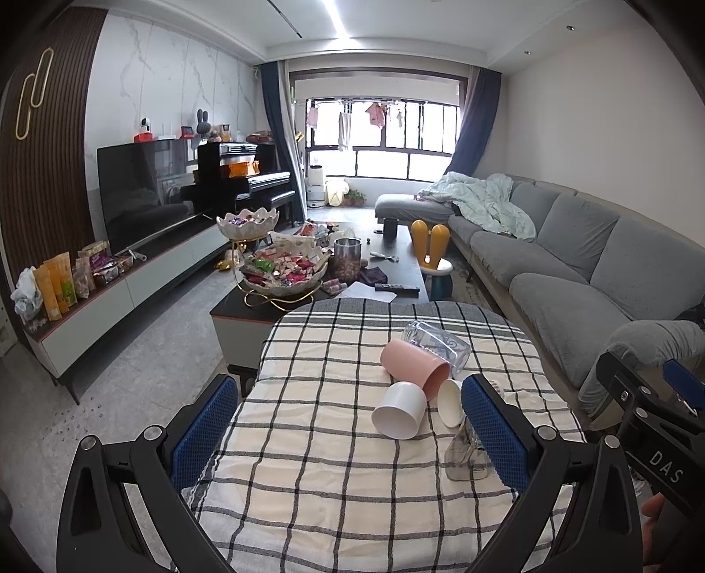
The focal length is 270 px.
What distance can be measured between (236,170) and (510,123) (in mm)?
3246

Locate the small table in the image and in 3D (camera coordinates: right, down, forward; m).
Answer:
[309, 507], at (-0.048, 0.249, 0.252)

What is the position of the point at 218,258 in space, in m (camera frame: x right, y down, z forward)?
(-1.172, -0.362, 2.212)

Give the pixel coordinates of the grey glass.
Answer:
(465, 454)

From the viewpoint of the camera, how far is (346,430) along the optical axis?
0.360 meters

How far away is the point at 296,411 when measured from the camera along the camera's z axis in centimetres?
38.6

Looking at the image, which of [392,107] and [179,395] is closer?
[179,395]

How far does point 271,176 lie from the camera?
258.3cm

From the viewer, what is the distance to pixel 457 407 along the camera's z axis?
13.97 inches

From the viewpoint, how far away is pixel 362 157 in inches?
168.48

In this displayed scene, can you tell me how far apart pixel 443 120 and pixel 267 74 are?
291.4 centimetres

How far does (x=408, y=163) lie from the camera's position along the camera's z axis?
13.960 feet

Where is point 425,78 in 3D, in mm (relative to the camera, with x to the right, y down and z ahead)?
(988, -2861, 2533)

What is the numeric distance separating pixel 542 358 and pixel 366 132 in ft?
14.314

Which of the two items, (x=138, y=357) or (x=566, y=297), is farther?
(x=138, y=357)

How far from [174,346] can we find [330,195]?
3.999m

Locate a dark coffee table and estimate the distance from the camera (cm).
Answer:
[397,269], 111.3 cm

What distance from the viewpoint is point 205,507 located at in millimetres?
226

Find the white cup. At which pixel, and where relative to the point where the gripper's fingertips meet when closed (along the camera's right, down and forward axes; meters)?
[399,417], offset (0.066, 0.119, 0.195)

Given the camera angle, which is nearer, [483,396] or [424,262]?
[483,396]

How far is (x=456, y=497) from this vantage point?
10.06 inches
